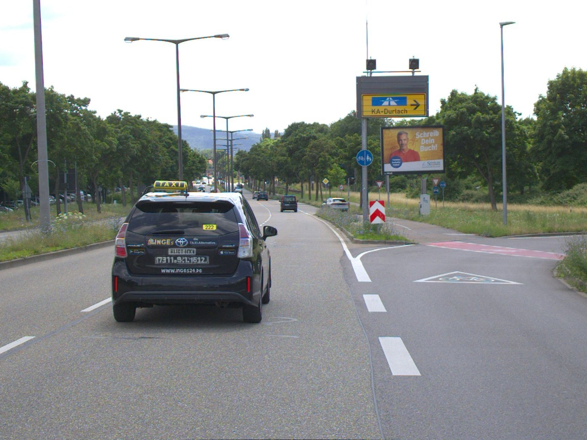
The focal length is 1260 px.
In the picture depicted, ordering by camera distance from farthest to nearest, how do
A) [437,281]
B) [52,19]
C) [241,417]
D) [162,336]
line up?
[52,19]
[437,281]
[162,336]
[241,417]

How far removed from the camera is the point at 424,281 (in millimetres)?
22130

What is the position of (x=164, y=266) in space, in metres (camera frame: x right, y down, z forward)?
(-1.39, 0.50, 13.53)

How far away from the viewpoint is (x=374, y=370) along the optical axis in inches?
428

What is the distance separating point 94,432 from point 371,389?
271 cm

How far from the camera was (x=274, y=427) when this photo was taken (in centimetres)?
819

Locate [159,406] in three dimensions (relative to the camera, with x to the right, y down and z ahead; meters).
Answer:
(-0.95, 1.31, 8.91)

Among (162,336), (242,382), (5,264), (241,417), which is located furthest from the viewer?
(5,264)

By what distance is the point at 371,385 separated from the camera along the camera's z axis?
392 inches

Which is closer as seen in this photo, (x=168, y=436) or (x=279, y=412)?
(x=168, y=436)

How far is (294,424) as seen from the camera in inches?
323

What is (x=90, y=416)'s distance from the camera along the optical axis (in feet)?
27.6

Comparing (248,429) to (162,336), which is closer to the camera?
(248,429)

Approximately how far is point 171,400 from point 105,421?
3.05 ft

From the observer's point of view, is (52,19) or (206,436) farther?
(52,19)

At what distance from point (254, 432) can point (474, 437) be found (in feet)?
4.55

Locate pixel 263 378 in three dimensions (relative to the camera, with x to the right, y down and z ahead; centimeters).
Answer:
(-24, 130, 1036)

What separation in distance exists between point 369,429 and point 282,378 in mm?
2246

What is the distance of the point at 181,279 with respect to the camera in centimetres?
1350

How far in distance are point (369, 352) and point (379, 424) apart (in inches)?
144

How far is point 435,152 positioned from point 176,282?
61.2 meters

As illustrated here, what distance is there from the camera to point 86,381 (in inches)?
395

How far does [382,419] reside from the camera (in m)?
8.53
